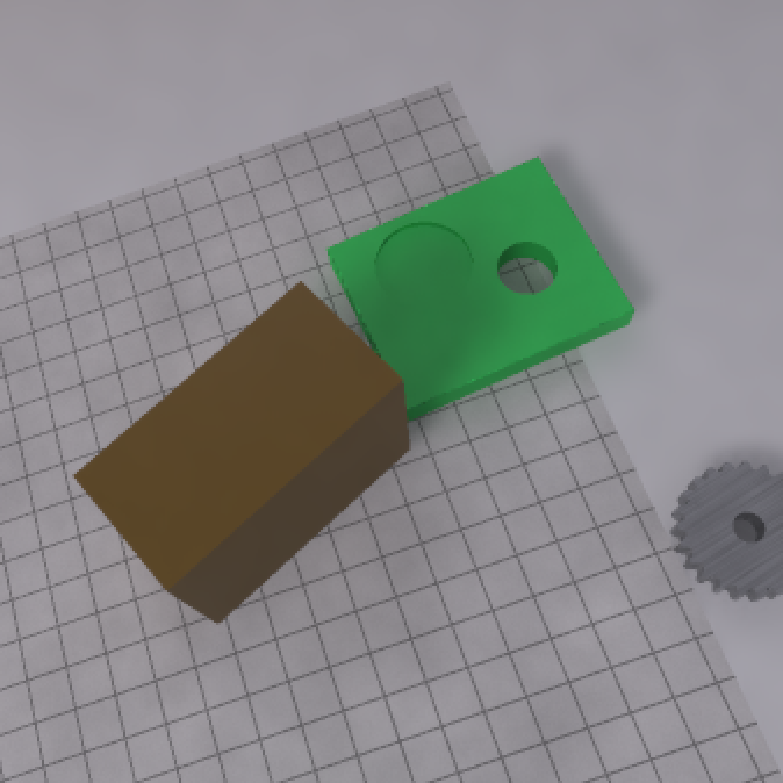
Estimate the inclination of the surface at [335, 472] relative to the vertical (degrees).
Approximately 0°
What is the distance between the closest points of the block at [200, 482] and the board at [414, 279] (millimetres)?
Approximately 8 mm
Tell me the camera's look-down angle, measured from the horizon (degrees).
Approximately 69°
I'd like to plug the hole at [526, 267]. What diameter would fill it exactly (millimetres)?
Approximately 27 mm
